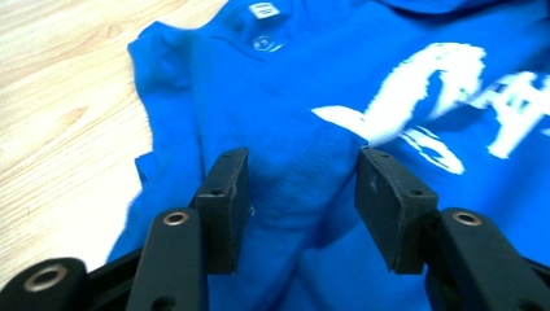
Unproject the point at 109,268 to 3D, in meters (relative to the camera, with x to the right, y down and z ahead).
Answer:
(-0.037, 0.025, 0.062)

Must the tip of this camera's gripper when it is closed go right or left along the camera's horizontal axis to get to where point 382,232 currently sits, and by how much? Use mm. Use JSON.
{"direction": "right", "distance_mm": 20}

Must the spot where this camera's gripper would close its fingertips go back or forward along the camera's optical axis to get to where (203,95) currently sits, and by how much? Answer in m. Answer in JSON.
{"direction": "forward", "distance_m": 0.025}

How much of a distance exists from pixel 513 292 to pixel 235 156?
0.07 meters

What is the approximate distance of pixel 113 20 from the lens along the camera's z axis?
0.670 feet

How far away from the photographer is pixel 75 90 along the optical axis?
0.567 feet

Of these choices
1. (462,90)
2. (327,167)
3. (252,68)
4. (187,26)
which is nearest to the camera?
(327,167)

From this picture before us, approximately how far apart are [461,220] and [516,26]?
5.71 inches

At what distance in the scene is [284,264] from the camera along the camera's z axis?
94 mm

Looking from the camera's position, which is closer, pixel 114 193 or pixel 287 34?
pixel 114 193

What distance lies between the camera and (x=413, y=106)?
0.12 metres

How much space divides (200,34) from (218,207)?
13.2cm

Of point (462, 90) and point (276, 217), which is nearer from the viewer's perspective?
point (276, 217)

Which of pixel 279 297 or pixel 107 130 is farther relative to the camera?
pixel 107 130

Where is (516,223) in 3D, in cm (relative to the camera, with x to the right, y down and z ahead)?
(8.7, 2.4, 10.0)

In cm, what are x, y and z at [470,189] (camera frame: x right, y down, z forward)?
(7.2, 1.3, 10.3)

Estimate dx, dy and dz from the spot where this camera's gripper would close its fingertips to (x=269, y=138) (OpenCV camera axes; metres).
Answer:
(-0.012, -0.014, -0.011)

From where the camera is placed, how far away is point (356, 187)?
99 mm

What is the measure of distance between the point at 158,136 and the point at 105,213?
0.144 feet

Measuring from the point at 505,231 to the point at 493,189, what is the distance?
15 mm

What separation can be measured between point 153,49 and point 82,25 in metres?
0.08

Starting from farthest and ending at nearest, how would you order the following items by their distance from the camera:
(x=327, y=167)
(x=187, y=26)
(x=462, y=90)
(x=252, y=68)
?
(x=187, y=26) → (x=252, y=68) → (x=462, y=90) → (x=327, y=167)

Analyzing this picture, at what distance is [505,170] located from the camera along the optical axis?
116 millimetres

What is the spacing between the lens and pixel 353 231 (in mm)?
100

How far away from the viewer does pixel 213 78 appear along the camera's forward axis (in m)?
0.14

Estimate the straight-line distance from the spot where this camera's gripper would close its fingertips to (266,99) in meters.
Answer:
0.04

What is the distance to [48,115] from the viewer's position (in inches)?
6.45
